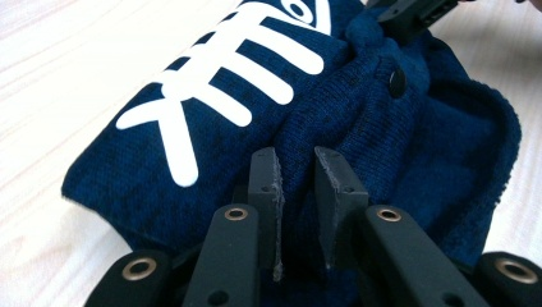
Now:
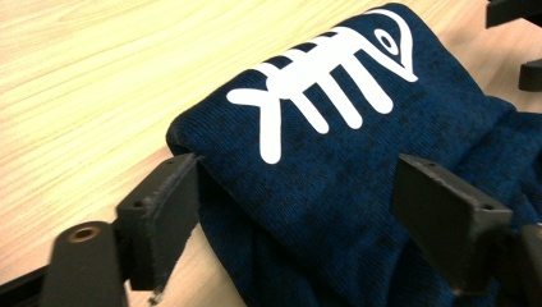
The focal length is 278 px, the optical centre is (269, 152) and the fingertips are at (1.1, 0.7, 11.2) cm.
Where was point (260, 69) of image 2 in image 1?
[155, 80]
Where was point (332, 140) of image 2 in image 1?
[259, 129]
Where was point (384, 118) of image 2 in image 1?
[318, 79]
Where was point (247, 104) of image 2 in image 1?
[141, 122]
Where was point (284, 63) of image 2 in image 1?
[181, 63]
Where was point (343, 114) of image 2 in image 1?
[266, 91]
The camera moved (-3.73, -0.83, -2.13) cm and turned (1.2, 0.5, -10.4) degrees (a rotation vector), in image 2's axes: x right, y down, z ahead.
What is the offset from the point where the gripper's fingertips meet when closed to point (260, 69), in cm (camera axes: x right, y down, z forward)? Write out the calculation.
Match in image 1: (155, 80)
Lens distortion: small
With the camera's turn undone = (155, 80) rotated by (-1.2, -0.5, 10.4) degrees = (167, 66)
Shift in x = 167 - 260 = -93 px
Pixels from centre = 167 - 269 = -102 px
Depth = (focal length * move right - pixels from centre * move ahead) / shift = (278 * (-3.73) - (-102) * (-2.13)) / (-93) = (-1036.94 - 217.26) / (-93) = -1254.2 / (-93) = 13.5 cm
Right of the camera = (x - centre x) * depth / focal length = (260 - 269) * 13.5 / 278 = -0.4 cm
Down from the camera = (y - centre y) * depth / focal length = (69 - 152) * 13.5 / 278 = -4.0 cm
From the fingertips = (right, down, depth) - fingertips = (-0.4, -4.0, 13.5) - (1.1, 0.7, 11.2) = (-1.5, -4.7, 2.3) cm
Would closing now pinch that exact spot? no
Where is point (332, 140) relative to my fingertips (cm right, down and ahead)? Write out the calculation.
Match in image 1: (259, 129)
Lens distortion: small
With the camera's turn undone = (259, 129) rotated by (-1.2, -0.5, 10.4) degrees = (260, 133)
Shift in x = 260 - 332 = -72 px
Pixels from centre = 260 - 269 = -9 px
Depth = (focal length * move right - pixels from centre * move ahead) / shift = (278 * (-3.73) - (-9) * (-2.13)) / (-72) = (-1036.94 - 19.17) / (-72) = -1056.11 / (-72) = 14.7 cm
Right of the camera = (x - centre x) * depth / focal length = (332 - 269) * 14.7 / 278 = 3.3 cm
Down from the camera = (y - centre y) * depth / focal length = (140 - 152) * 14.7 / 278 = -0.6 cm
From the fingertips = (right, down, depth) - fingertips = (3.3, -0.6, 14.7) - (1.1, 0.7, 11.2) = (2.2, -1.3, 3.5) cm
Would closing now pinch that exact spot? no
